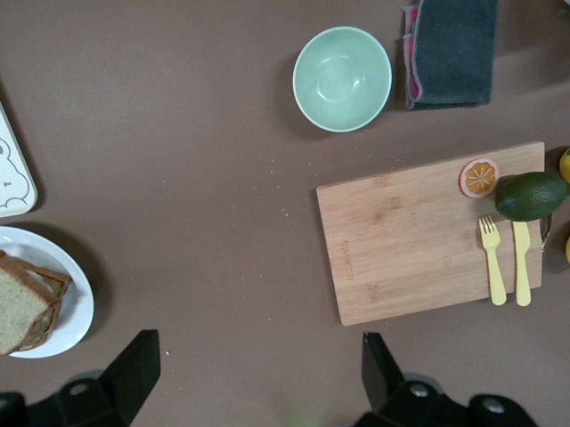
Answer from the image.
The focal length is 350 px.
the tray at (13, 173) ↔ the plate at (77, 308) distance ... 22.2 cm
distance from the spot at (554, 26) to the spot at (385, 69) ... 24.8 cm
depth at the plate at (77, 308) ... 54.3 cm
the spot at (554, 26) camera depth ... 45.1 cm
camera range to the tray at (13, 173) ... 49.2 cm
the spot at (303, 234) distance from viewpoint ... 53.2 cm
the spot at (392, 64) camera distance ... 46.1 cm
